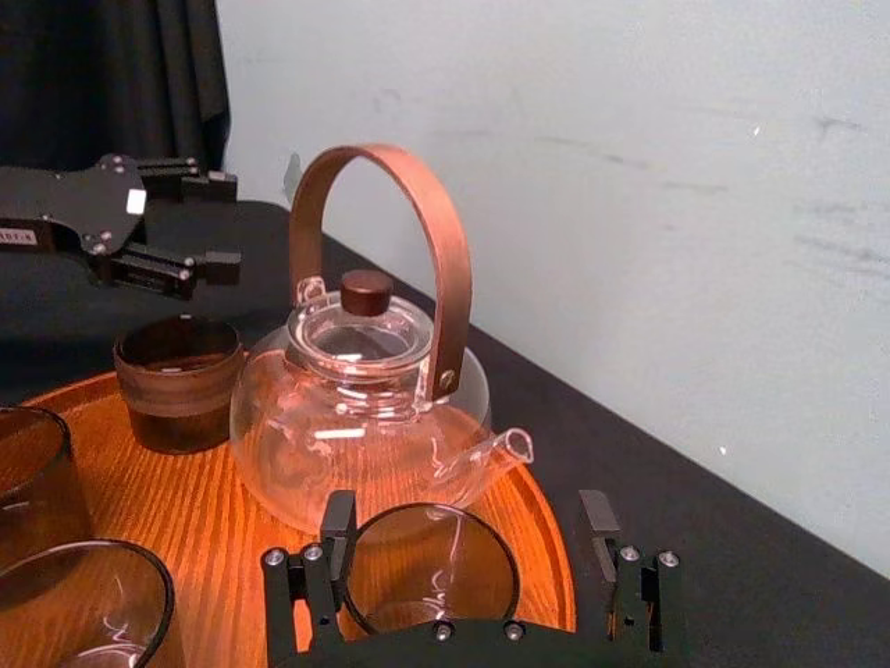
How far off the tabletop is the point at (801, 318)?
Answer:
11.7 centimeters.
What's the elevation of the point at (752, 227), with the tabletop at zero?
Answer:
15.9 centimeters.
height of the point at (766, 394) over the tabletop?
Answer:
6.4 centimeters.
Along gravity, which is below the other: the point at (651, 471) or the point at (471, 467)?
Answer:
The point at (651, 471).
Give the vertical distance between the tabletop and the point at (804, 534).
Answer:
0.0 centimeters.
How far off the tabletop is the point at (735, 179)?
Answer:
18.3 centimeters.
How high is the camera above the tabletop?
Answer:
23.4 centimeters.
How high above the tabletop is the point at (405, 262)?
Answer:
1.8 centimeters.
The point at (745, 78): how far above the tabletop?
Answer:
23.8 centimeters.
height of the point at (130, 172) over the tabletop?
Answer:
14.9 centimeters.
